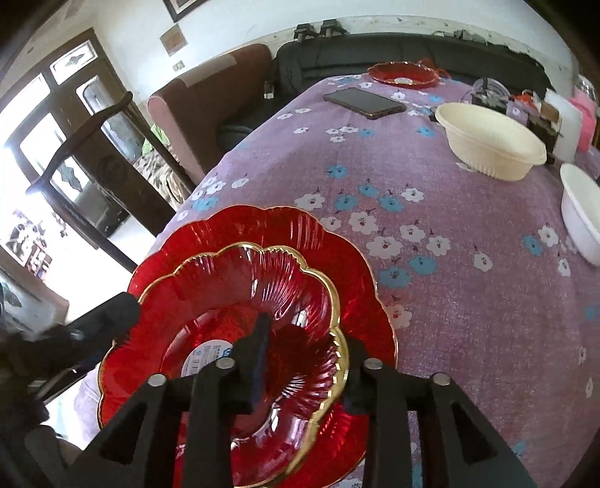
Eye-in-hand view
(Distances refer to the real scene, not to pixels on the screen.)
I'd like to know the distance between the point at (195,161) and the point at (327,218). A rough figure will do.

It's about 47 in.

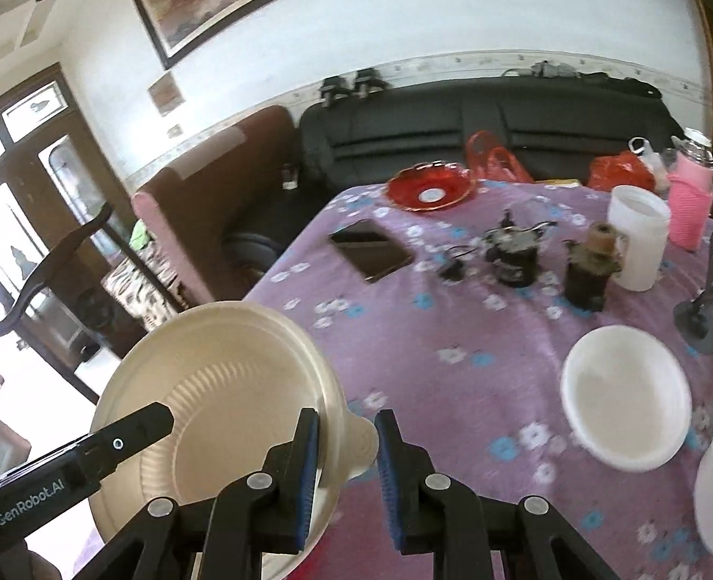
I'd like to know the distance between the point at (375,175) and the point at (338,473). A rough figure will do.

It's about 58 in.

